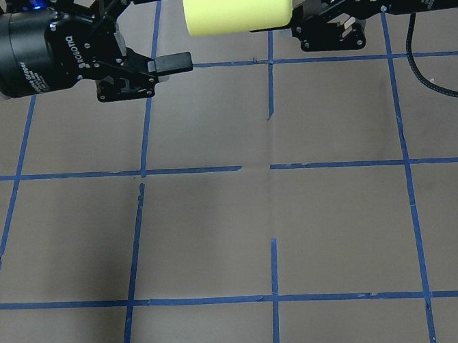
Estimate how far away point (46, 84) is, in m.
0.435
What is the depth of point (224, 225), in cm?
84.1
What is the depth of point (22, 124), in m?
0.950
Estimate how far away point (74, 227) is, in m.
0.857
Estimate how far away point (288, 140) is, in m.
0.905
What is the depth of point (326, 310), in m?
0.773
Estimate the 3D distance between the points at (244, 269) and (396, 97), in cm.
44.7
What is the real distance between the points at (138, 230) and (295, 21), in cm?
54.7
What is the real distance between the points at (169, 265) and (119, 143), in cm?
26.9
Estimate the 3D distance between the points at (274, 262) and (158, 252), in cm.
20.3
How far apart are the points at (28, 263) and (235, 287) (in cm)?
36.5
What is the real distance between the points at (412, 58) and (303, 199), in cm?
37.4
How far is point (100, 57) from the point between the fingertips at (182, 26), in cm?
8.3
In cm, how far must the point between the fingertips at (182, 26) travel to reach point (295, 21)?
11.3
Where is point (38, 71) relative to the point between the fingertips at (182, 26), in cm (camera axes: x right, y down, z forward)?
-12.1, 5.1, -3.6
